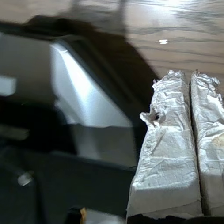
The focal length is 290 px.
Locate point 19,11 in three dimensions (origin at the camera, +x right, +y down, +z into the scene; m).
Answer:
(-0.206, -0.227, 0.680)

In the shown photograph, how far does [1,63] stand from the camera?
44.2 centimetres

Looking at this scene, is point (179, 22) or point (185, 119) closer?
point (185, 119)

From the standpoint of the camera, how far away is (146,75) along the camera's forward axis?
632 mm

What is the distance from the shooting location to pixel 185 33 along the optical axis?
56.6 cm

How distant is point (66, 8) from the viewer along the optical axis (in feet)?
2.09

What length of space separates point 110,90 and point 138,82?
0.24 metres

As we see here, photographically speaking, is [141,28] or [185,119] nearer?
[185,119]

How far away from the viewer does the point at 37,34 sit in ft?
1.36

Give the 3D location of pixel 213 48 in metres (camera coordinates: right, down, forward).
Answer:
(0.207, -0.131, 0.556)

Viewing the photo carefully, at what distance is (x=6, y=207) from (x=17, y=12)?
20.30 inches

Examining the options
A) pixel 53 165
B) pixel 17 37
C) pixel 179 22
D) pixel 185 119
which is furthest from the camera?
pixel 179 22

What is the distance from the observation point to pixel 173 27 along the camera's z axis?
22.43 inches

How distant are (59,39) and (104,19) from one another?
0.24 m

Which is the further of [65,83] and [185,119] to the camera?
[65,83]

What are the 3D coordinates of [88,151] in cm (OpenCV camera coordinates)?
(-3.4, 6.0, 45.6)

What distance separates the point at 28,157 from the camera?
0.32 meters

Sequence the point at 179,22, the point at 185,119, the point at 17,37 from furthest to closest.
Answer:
the point at 179,22, the point at 17,37, the point at 185,119

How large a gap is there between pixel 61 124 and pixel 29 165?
0.14 metres

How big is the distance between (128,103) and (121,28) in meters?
0.24

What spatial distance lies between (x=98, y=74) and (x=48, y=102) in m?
0.09

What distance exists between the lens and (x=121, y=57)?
25.01 inches

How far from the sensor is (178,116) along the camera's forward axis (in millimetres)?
87
